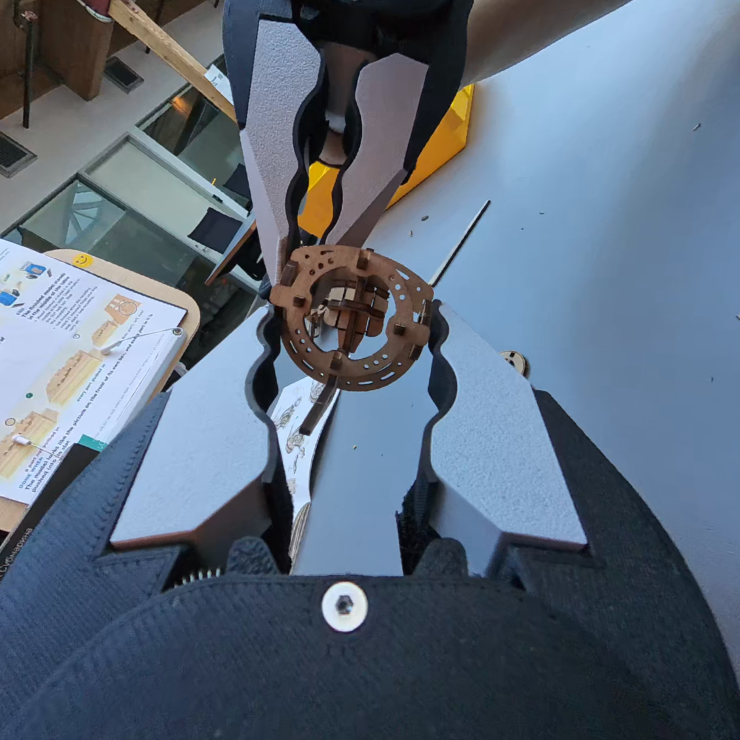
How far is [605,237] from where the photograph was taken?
0.757ft

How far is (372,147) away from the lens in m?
0.137

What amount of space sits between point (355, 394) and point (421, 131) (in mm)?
247

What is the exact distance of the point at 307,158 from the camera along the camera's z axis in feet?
0.519

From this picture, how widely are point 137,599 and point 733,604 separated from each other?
0.548 feet

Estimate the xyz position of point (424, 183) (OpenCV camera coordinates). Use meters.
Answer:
(0.070, -0.251, 0.490)

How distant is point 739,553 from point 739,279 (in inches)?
4.40

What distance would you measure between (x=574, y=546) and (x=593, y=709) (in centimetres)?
2.2

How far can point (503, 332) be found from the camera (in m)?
0.257

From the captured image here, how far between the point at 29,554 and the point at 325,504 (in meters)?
0.262

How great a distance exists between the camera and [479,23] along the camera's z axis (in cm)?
21.6

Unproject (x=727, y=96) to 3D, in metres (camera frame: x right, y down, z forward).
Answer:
(0.204, -0.158, 0.214)

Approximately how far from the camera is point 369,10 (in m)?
0.131

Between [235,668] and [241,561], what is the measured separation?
0.015 m

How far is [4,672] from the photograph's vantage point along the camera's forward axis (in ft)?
0.162

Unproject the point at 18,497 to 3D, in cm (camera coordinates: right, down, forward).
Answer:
(-36.5, 12.8, 39.5)

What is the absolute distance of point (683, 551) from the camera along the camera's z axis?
0.143m

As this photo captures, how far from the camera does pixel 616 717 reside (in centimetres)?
4.6
